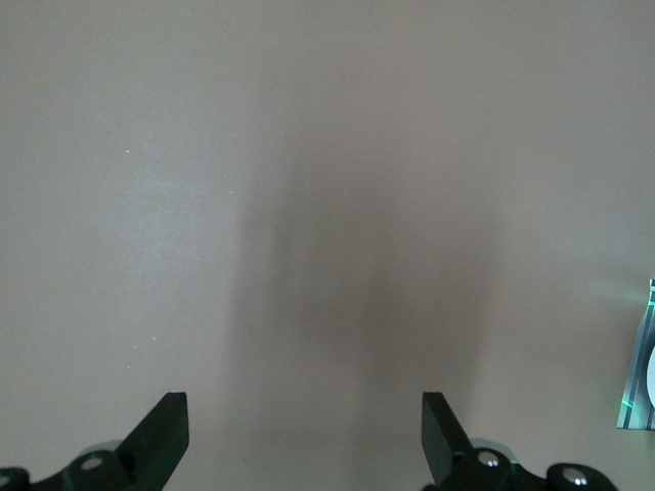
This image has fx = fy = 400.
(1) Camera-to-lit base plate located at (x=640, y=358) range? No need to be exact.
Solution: 50 centimeters
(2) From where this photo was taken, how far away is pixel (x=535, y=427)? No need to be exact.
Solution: 47 centimeters
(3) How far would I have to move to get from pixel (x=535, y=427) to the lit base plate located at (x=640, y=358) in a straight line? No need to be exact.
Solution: 17 centimeters
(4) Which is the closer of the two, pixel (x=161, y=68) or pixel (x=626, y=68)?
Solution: Pixel (x=161, y=68)
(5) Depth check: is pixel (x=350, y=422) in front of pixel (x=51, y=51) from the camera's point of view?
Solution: No
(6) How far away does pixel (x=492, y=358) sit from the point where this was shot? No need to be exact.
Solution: 45 centimeters
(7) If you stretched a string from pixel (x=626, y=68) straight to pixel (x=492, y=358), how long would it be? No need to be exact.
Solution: 38 centimeters
